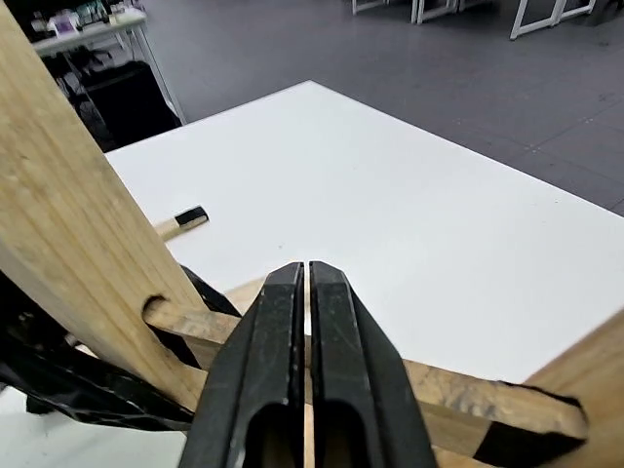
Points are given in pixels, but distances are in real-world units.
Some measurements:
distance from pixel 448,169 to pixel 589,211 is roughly 142 mm
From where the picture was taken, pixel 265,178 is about 411 mm away.
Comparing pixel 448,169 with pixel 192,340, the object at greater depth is pixel 448,169.
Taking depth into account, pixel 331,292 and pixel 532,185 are 353 mm apart.
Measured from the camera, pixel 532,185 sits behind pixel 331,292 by 247 mm.
